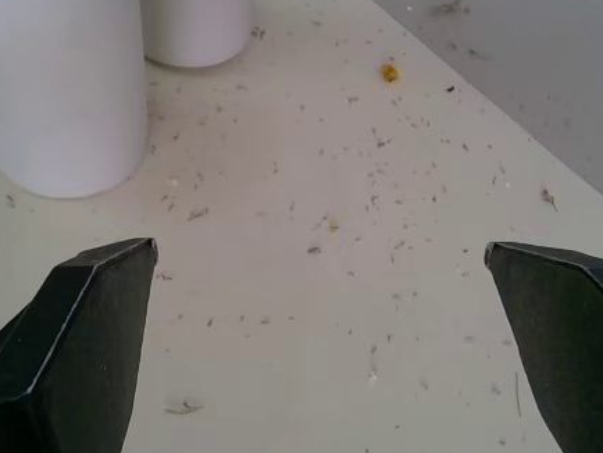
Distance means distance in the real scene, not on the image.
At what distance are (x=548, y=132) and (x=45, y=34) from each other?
302 mm

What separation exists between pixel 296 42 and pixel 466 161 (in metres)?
0.136

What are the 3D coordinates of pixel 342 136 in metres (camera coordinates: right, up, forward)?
(0.024, 0.053, 0.323)

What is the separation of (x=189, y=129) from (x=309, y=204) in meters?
0.080

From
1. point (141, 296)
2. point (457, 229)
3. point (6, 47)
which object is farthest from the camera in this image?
point (457, 229)

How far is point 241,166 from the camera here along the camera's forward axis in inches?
11.63

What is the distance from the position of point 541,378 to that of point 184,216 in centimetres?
20.7

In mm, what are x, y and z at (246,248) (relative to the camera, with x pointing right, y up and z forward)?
(-27, -10, 268)

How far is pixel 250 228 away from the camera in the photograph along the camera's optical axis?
0.275 m

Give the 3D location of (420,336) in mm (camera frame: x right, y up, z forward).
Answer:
(55, -51, 260)

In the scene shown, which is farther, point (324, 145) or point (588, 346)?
point (324, 145)

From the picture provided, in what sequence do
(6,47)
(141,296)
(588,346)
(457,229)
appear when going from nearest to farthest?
(588,346) < (141,296) < (6,47) < (457,229)

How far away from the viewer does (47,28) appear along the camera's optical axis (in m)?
0.188

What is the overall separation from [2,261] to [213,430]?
0.120 metres

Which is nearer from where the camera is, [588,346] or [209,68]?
[588,346]

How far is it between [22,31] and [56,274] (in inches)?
5.85

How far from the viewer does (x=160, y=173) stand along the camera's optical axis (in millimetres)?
283

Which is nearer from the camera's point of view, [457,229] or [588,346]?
[588,346]

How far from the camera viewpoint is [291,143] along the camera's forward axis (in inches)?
12.27

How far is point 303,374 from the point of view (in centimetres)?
23.9

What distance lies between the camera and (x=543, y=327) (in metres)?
0.090

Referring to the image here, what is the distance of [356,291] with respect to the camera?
26.7 cm

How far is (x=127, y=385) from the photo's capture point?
0.089 m
